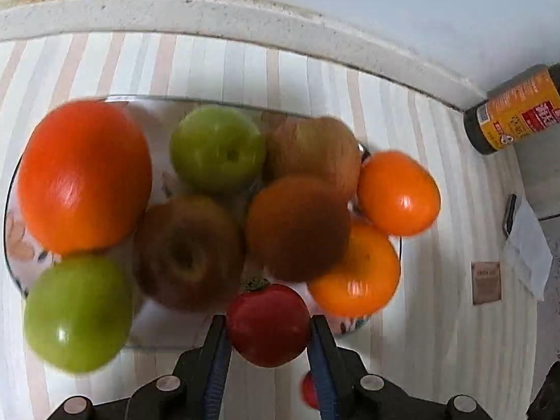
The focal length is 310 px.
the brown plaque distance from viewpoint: 30.4 centimeters
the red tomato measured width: 3.0 centimeters
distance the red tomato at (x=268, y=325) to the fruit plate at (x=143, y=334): 9.8 centimeters
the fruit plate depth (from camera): 16.6 centimeters
